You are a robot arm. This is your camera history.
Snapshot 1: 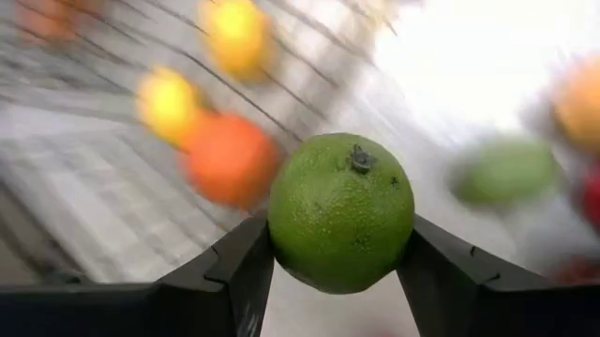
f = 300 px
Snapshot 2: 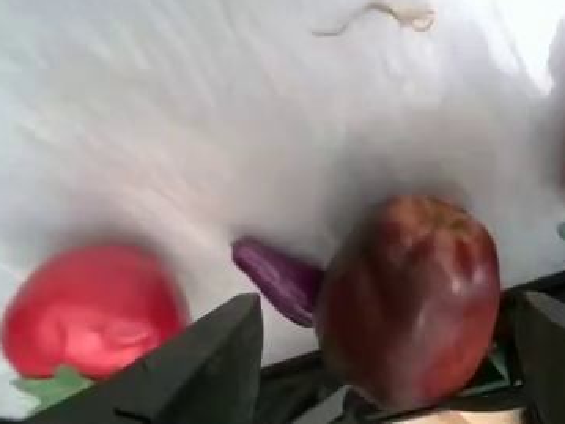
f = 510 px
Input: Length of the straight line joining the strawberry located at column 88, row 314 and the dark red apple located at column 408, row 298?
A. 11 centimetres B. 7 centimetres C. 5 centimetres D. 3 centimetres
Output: A
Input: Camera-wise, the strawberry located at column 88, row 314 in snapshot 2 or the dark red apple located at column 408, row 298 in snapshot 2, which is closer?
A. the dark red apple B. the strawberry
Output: A
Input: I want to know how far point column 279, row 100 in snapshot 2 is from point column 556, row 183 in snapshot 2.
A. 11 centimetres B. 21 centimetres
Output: A
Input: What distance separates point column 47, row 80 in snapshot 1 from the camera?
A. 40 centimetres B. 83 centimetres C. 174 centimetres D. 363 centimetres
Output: A
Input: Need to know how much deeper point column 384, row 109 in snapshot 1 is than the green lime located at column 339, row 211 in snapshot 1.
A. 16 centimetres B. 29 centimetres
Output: A
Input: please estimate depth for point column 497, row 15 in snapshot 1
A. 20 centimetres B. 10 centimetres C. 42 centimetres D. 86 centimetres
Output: A
